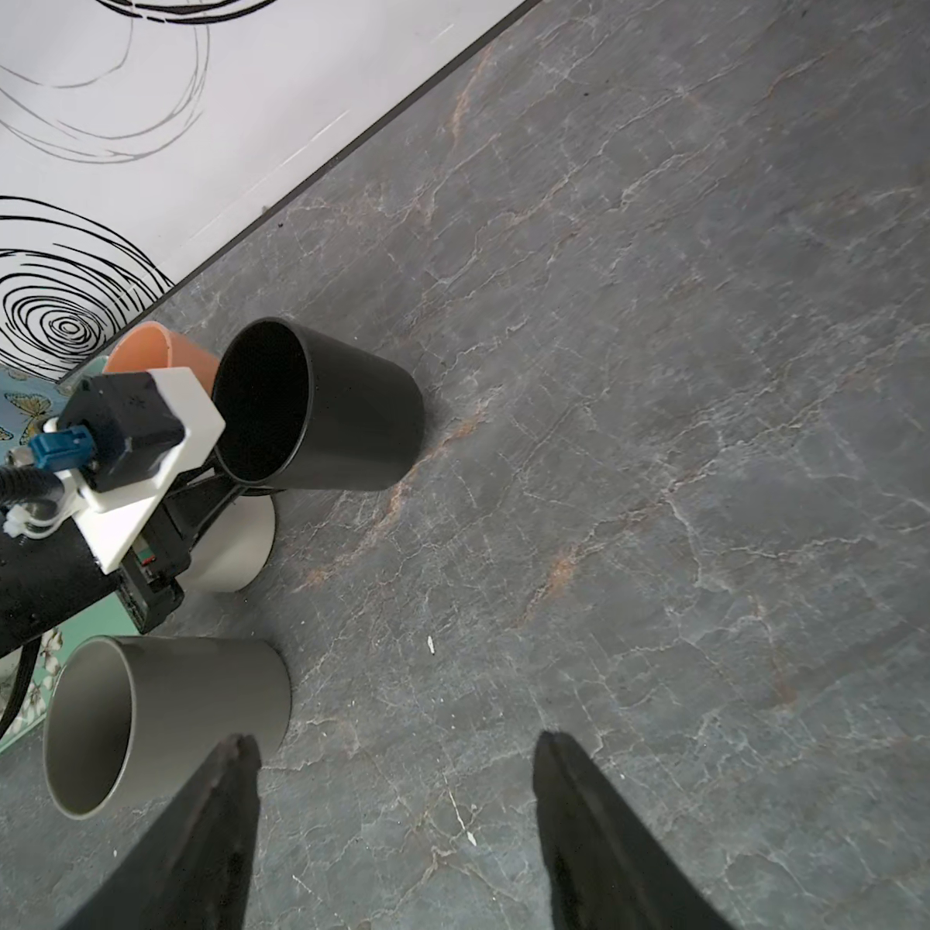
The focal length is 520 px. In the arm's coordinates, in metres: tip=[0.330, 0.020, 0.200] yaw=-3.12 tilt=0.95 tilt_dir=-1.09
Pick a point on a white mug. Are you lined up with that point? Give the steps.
White mug: at (236, 539)
Where the gripper would land if lowered straight down: (601, 699)
Gap right in the picture ≈ -0.213 m
Gap up in the picture ≈ 0.091 m
Picture right, in the arm's axes = (cos(yaw), sin(yaw)) = (cos(-3.12), sin(-3.12)) = (-1.000, -0.022)
Picture up, in the arm's axes = (-sin(yaw), cos(yaw)) = (0.022, -1.000)
Move = gap right × picture right + gap up × picture up = -0.213 × (-1.000, -0.022) + 0.091 × (0.022, -1.000) = (0.215, -0.086) m
Goal = tip + move = (0.330, 0.020) + (0.215, -0.086) = (0.545, -0.066) m
Length of the move = √(0.215² + (-0.086)²) = 0.232 m
Lined up (within 0.02 m)? 0.232 ≥ 0.02, so no
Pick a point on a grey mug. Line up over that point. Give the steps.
Grey mug: at (167, 718)
Where the gripper would land if lowered straight down: (601, 699)
Gap right in the picture ≈ -0.190 m
Gap up in the picture ≈ -0.006 m
Picture right, in the arm's axes = (cos(yaw), sin(yaw)) = (cos(-3.12), sin(-3.12)) = (-1.000, -0.022)
Picture up, in the arm's axes = (-sin(yaw), cos(yaw)) = (0.022, -1.000)
Move = gap right × picture right + gap up × picture up = -0.190 × (-1.000, -0.022) + (-0.006) × (0.022, -1.000) = (0.190, 0.010) m
Goal = tip + move = (0.330, 0.020) + (0.190, 0.010) = (0.520, 0.030) m
Length of the move = √(0.190² + 0.010²) = 0.190 m
Lined up already (within 0.02 m)? 0.190 ≥ 0.02, so no
